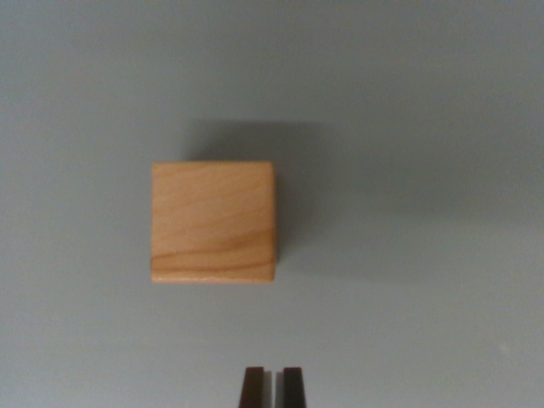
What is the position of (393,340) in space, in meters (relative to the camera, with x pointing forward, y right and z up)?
(0.225, 0.051, -0.057)

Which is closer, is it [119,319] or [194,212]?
[194,212]

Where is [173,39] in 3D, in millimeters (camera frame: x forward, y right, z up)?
(228, -44, 74)

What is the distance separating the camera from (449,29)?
0.23 metres

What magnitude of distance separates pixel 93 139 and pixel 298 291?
0.11 meters

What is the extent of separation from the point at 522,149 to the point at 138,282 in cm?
17.5

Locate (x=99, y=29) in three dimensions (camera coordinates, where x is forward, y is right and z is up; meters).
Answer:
(0.229, -0.077, 0.079)

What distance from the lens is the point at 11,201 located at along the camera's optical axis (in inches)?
9.06

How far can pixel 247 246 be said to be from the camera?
185 mm

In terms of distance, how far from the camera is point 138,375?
0.23 m

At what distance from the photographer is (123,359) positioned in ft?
0.75

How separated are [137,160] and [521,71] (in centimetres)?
17.0

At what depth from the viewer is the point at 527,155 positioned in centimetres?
22.4

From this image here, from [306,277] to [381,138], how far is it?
6.9 centimetres

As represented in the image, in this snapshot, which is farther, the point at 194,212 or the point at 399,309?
the point at 399,309

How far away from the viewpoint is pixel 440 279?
8.85 inches

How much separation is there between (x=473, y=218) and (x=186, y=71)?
0.458 feet

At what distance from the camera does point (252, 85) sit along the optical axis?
227 millimetres

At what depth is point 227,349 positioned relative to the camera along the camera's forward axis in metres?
0.23

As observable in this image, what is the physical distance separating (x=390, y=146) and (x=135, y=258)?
0.12 meters

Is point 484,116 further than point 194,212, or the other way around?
point 484,116
